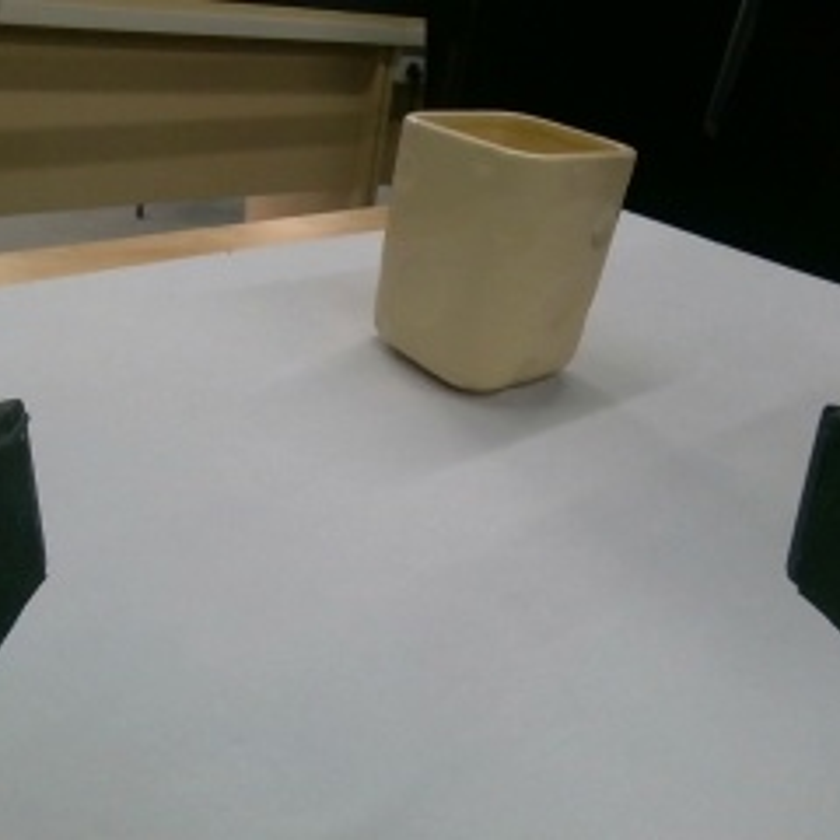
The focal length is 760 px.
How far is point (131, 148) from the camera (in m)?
1.61
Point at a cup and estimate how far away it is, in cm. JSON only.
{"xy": [509, 183], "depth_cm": 29.8}
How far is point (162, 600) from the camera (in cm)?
22.8
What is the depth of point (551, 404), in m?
0.36
